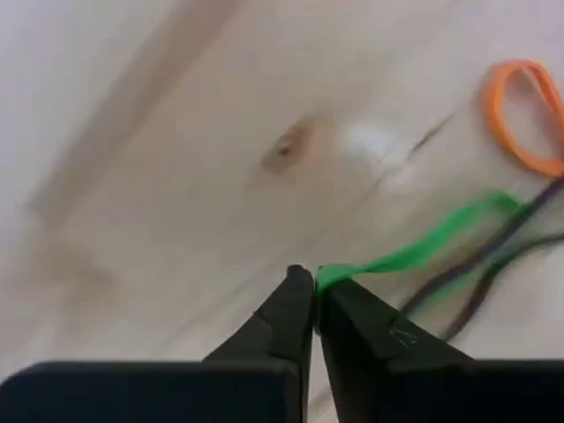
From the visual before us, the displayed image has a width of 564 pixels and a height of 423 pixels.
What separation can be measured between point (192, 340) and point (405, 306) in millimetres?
73

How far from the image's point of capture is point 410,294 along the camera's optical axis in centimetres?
12.5

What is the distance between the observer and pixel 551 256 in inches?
4.77

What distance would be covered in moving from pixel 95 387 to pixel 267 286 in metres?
0.09

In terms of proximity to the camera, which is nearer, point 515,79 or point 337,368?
point 337,368

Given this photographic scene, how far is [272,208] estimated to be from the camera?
0.381ft

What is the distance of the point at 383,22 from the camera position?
102mm

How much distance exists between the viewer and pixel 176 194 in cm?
11.5

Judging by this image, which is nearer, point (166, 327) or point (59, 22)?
point (59, 22)

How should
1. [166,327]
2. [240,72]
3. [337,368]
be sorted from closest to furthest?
[337,368] → [240,72] → [166,327]

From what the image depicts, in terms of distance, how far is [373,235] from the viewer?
11.9 cm

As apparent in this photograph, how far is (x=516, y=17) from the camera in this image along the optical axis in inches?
3.99

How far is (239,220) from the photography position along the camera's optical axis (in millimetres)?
117

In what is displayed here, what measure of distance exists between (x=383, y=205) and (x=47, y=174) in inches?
4.01

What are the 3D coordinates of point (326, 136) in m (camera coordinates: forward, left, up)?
(0.110, -0.013, 0.021)

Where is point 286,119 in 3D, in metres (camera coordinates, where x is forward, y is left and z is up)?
(0.109, -0.001, 0.026)

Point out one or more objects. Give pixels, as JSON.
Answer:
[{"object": "dark band", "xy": [491, 275]}, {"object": "orange band", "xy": [536, 112]}, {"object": "green rubber band", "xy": [418, 248]}]

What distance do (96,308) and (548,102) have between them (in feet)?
0.50
